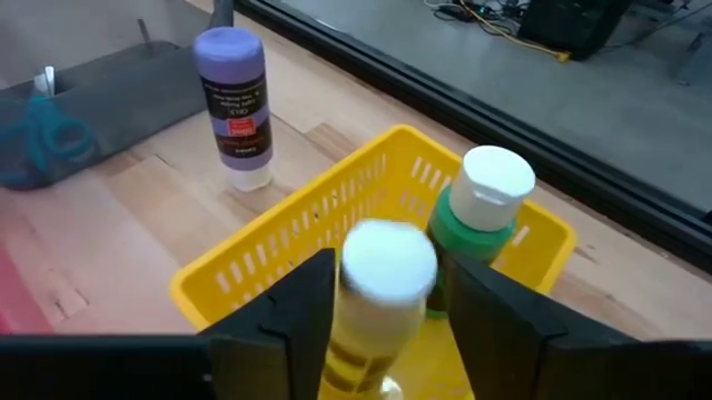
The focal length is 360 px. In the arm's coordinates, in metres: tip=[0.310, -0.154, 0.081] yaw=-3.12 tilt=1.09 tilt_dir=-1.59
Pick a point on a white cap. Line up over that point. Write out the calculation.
White cap: at (387, 261)
Spot straight below the gripper: (391, 263)
Error right in the picture ≈ -0.002 m
Error up in the picture ≈ -0.003 m
Picture right, in the arm's axes = (cos(yaw), sin(yaw)) = (cos(-3.12), sin(-3.12)) = (-1.000, -0.022)
Picture up, in the arm's axes = (-sin(yaw), cos(yaw)) = (0.022, -1.000)
Move = error right × picture right + error up × picture up = -0.002 × (-1.000, -0.022) + (-0.003) × (0.022, -1.000) = (0.002, 0.003) m
Goal = tip + move = (0.310, -0.154) + (0.002, 0.003) = (0.312, -0.151) m
Length of the move = √(0.002² + 0.003²) = 0.004 m
Lined up before the move (within 0.02 m)? 0.004 < 0.02, so yes
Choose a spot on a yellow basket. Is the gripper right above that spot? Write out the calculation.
Yellow basket: at (278, 240)
Spot straight below the gripper: (391, 263)
Error right in the picture ≈ -0.044 m
Error up in the picture ≈ 0.042 m
Picture right, in the arm's axes = (cos(yaw), sin(yaw)) = (cos(-3.12), sin(-3.12)) = (-1.000, -0.022)
Picture up, in the arm's axes = (-sin(yaw), cos(yaw)) = (0.022, -1.000)
Move = error right × picture right + error up × picture up = -0.044 × (-1.000, -0.022) + 0.042 × (0.022, -1.000) = (0.045, -0.041) m
Goal = tip + move = (0.310, -0.154) + (0.045, -0.041) = (0.355, -0.195) m
Length of the move = √(0.045² + (-0.041)²) = 0.061 m
Lined up (within 0.02 m)? 0.061 ≥ 0.02, so no
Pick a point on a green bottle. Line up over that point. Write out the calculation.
Green bottle: at (480, 211)
Spot straight below the gripper: (391, 263)
Error right in the picture ≈ 0.037 m
Error up in the picture ≈ 0.027 m
Picture right, in the arm's axes = (cos(yaw), sin(yaw)) = (cos(-3.12), sin(-3.12)) = (-1.000, -0.022)
Picture up, in the arm's axes = (-sin(yaw), cos(yaw)) = (0.022, -1.000)
Move = error right × picture right + error up × picture up = 0.037 × (-1.000, -0.022) + 0.027 × (0.022, -1.000) = (-0.036, -0.028) m
Goal = tip + move = (0.310, -0.154) + (-0.036, -0.028) = (0.274, -0.182) m
Length of the move = √((-0.036)² + (-0.028)²) = 0.046 m
Lined up before the move (within 0.02 m)? 0.046 ≥ 0.02, so no
